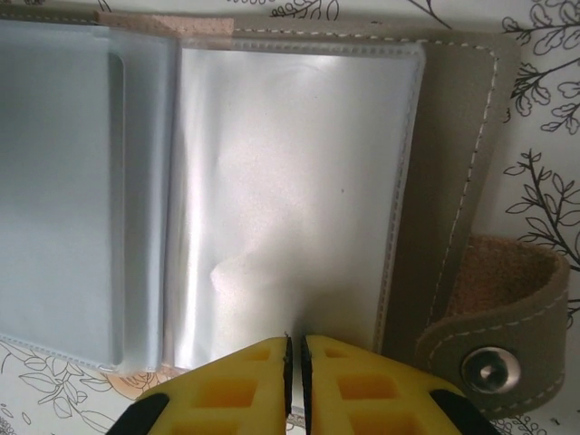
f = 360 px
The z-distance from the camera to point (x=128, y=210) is 9.3cm.
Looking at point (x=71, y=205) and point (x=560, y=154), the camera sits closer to point (x=560, y=154).
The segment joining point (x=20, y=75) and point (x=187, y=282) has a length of 7.0cm.
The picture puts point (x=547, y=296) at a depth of 7.0cm.
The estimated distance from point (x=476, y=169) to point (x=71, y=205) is 10.3cm.
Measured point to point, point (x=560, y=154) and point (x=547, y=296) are 3.0cm apart.
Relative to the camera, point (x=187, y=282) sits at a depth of 9.7cm.
